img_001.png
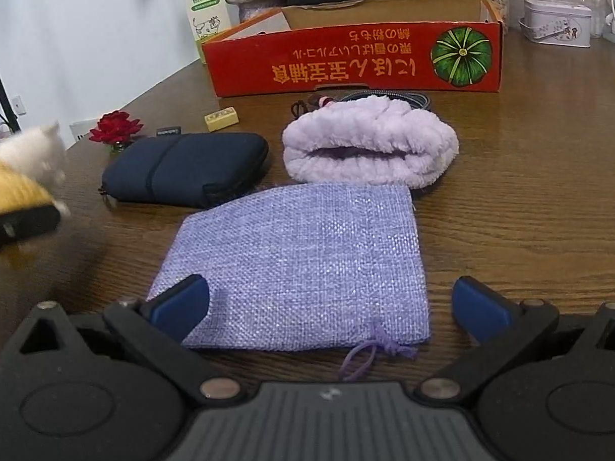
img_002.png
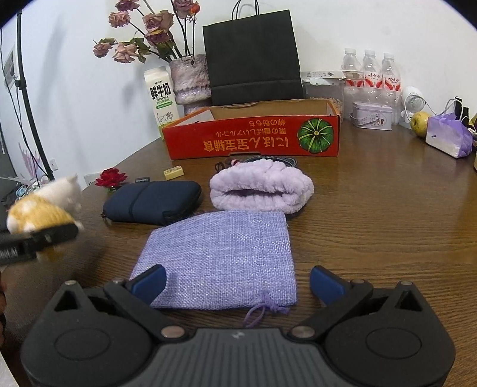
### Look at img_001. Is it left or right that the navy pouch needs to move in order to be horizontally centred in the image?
right

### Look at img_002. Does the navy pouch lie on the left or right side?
left

